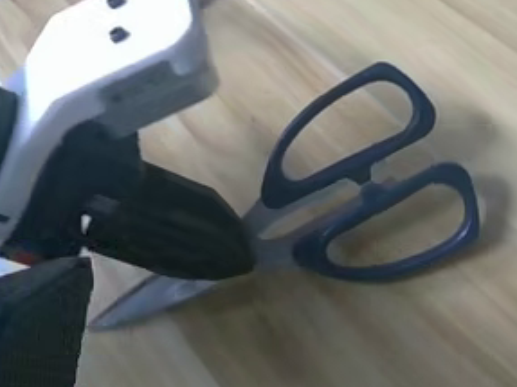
Okay, and how long is the handle near (x=283, y=191)? Answer in cm. A rough figure will do. Spell it out. Answer: nine centimetres
Estimate the camera's range to the handle near (x=283, y=191). Answer in cm. A rough figure will do. Spell it out. Answer: thirty-two centimetres
